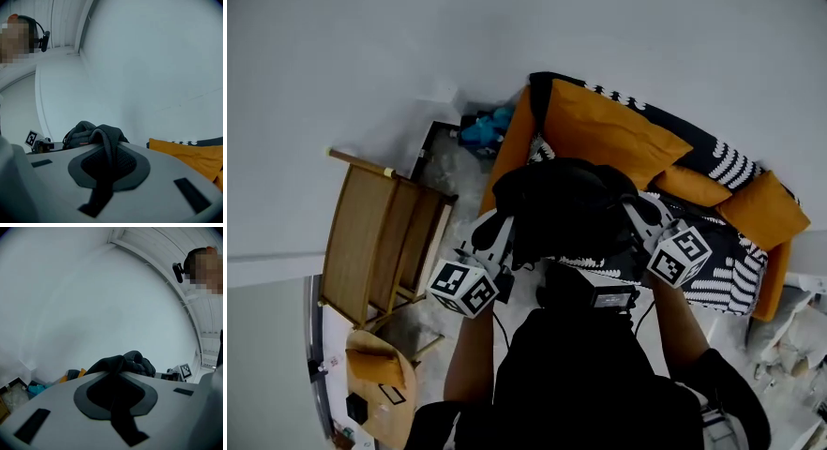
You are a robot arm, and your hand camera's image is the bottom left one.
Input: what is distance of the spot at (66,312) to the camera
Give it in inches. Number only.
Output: 21.6
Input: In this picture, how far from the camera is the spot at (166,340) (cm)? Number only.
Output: 87.1
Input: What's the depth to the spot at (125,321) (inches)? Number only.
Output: 27.2
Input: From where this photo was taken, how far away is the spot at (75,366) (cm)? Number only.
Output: 59.9
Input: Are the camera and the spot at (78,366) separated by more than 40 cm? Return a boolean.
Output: true
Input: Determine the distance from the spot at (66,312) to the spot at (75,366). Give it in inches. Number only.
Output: 21.4
